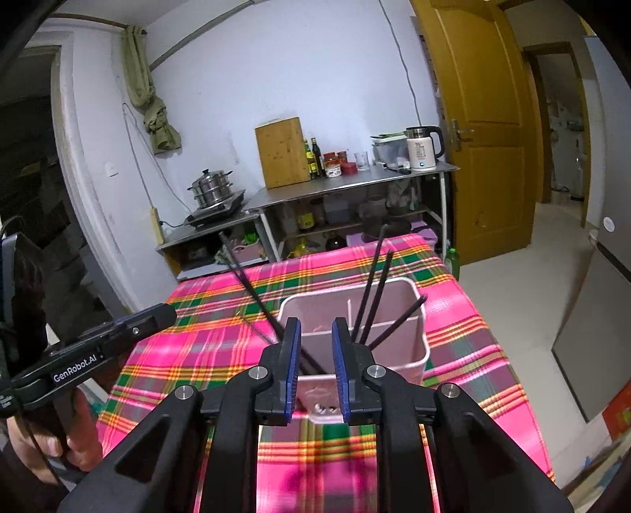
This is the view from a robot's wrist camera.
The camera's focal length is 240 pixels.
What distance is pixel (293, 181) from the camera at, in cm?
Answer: 152.5 cm
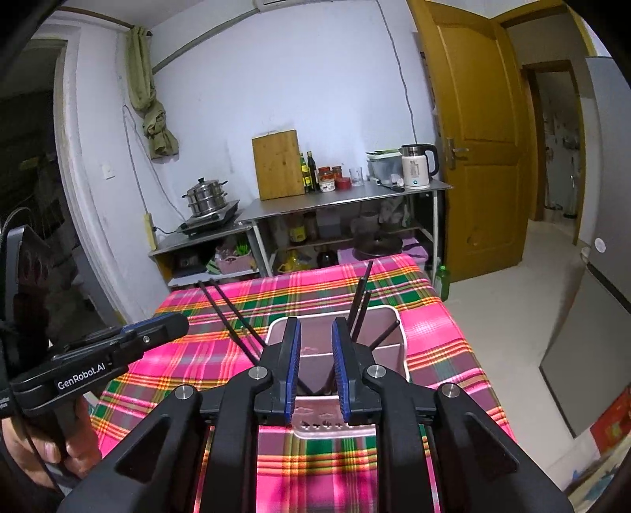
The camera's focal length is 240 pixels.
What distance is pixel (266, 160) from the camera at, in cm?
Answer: 148.7 cm
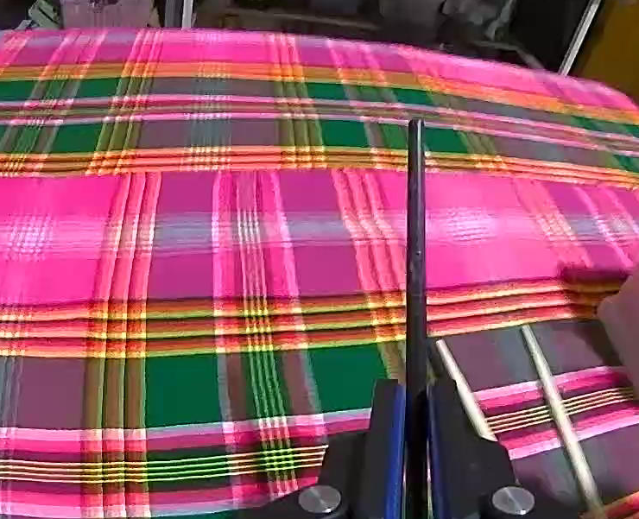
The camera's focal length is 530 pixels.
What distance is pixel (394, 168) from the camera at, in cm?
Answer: 36.5 cm
